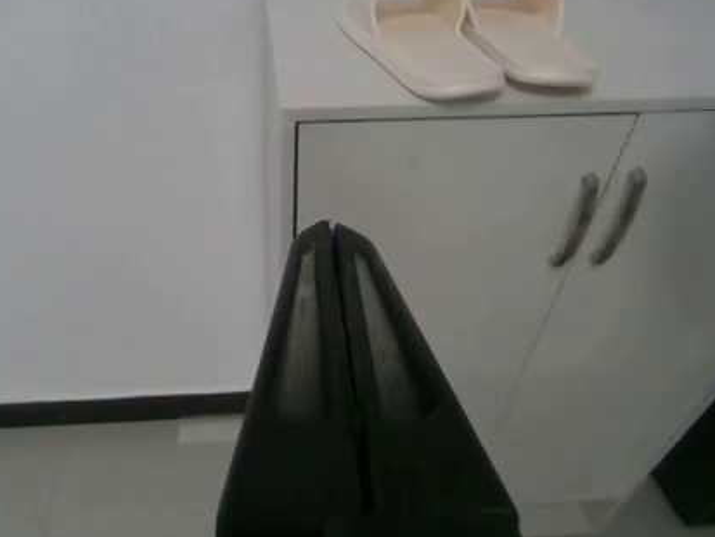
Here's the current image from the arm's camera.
[request] The surface at (125, 484) and the surface at (198, 193): which one is nearer to the camera?
(a) the surface at (125, 484) (b) the surface at (198, 193)
[reply] (b)
[request] Does the surface at (49, 243) appear closer to the camera than the surface at (663, 71) in this picture?
(a) Yes (b) No
[reply] (b)
[request] Tell me the distance between the camera and the surface at (203, 109).
(a) 1.156 metres (b) 0.592 metres (c) 0.303 metres (d) 0.155 metres
[reply] (b)
[request] What's the z-distance of the surface at (205, 390) from the camera?
(a) 2.228 metres (b) 1.412 metres (c) 0.567 metres (d) 0.895 metres
[reply] (d)
[request] How far is the surface at (198, 193) from the surface at (125, 484)?
(a) 0.814 metres (b) 1.364 metres (c) 2.286 metres (d) 0.486 metres
[reply] (d)
[request] Give the depth of the surface at (596, 116) relative to the camera.
(a) 0.389 metres (b) 0.196 metres
[reply] (a)
